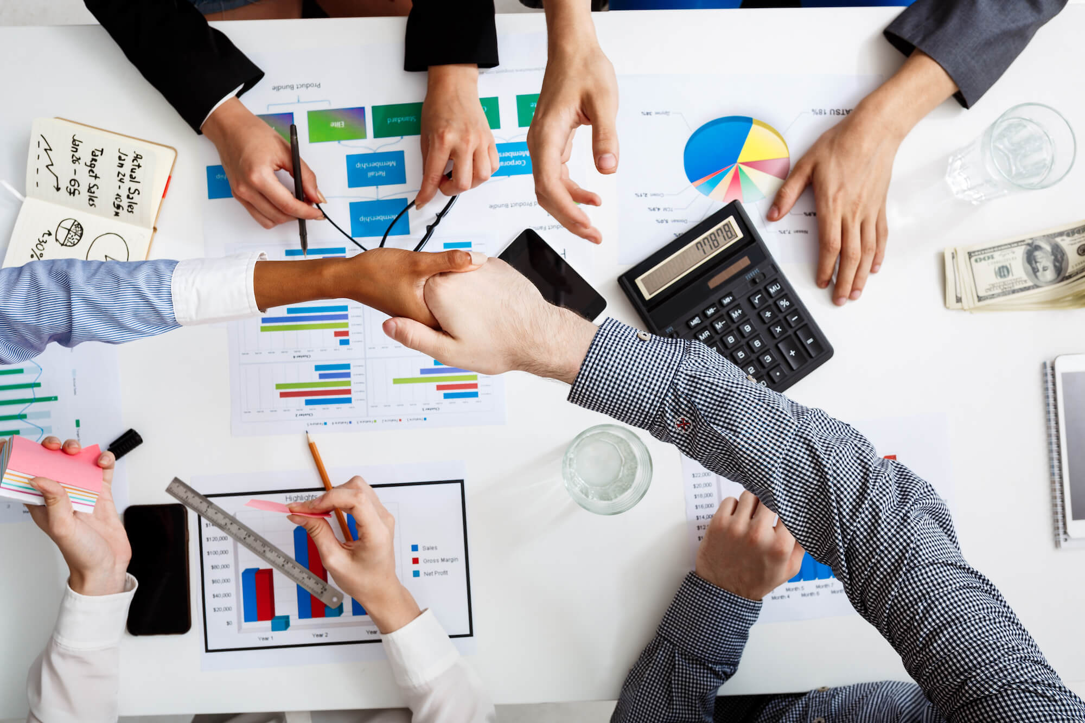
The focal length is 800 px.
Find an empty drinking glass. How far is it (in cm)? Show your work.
Location: (1013, 154)
Endpoints: (949, 185), (1071, 128)
Size in pixels = √((1071 - 949)² + (185 - 128)²) = 135 px
Actual size ≈ 12.9 cm
Distance from the camera = focal length × actual size / size in pixels = 800 × 12.9 / 135 = 76.4 cm
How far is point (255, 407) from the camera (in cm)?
76.8
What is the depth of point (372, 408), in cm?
76.7
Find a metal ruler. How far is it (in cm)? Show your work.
Location: (255, 542)
Endpoints: (170, 483), (342, 602)
Size in pixels = √((342 - 170)² + (602 - 483)²) = 209 px
Actual size ≈ 19.8 cm
Distance from the camera = focal length × actual size / size in pixels = 800 × 19.8 / 209 = 75.8 cm
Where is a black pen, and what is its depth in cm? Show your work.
Location: (298, 186)
Endpoints: (292, 123), (305, 255)
Size in pixels = √((305 - 292)² + (255 - 123)²) = 133 px
Actual size ≈ 12.1 cm
Distance from the camera = focal length × actual size / size in pixels = 800 × 12.1 / 133 = 72.8 cm
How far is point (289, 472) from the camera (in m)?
0.77
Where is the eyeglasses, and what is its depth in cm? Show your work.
Location: (395, 222)
Endpoints: (336, 230), (447, 213)
Size in pixels = √((447 - 336)² + (230 - 213)²) = 112 px
Actual size ≈ 10.7 cm
Distance from the camera = focal length × actual size / size in pixels = 800 × 10.7 / 112 = 76.4 cm
